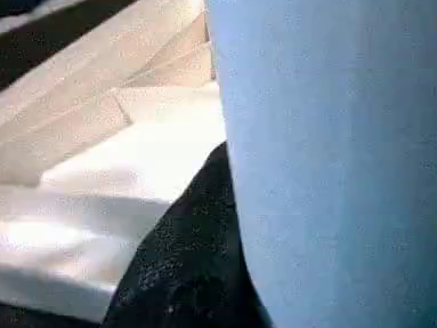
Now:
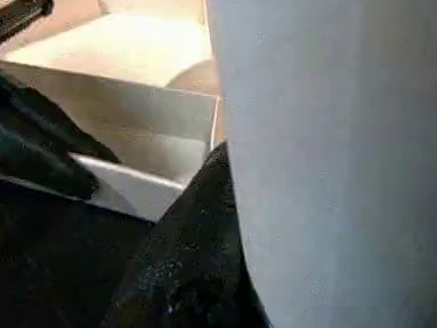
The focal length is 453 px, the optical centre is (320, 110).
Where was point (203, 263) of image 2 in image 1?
on the gripper
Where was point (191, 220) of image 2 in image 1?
on the gripper
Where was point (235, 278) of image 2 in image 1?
on the gripper
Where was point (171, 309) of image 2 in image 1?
on the gripper
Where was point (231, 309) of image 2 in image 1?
on the gripper
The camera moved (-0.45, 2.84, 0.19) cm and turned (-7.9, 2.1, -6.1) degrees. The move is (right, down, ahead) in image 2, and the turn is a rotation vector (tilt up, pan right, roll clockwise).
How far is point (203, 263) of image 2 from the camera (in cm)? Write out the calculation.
Match in image 1: it moves with the camera, so can't triangulate
Depth by eye ≈ 7.3 cm
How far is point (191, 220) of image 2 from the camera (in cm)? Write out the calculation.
Match in image 1: it moves with the camera, so can't triangulate
Depth by eye ≈ 7.9 cm
